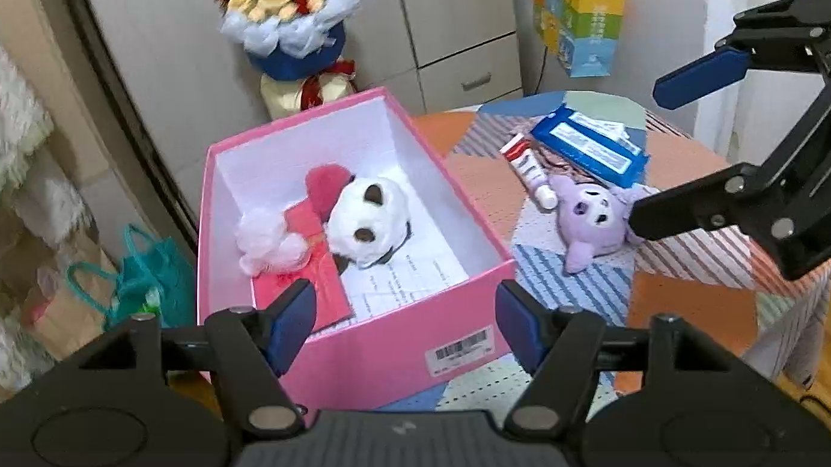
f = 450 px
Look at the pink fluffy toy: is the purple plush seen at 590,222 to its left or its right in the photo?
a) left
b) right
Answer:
b)
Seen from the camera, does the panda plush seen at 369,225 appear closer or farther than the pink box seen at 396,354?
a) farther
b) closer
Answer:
a)
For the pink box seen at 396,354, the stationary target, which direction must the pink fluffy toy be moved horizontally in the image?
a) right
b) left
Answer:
a)
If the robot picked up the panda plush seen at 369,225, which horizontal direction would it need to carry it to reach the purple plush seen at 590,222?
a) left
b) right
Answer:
b)
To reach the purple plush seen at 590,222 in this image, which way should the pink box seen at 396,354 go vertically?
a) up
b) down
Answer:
a)
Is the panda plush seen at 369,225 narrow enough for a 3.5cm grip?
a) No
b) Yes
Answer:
a)
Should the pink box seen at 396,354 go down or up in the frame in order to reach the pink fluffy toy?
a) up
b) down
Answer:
a)
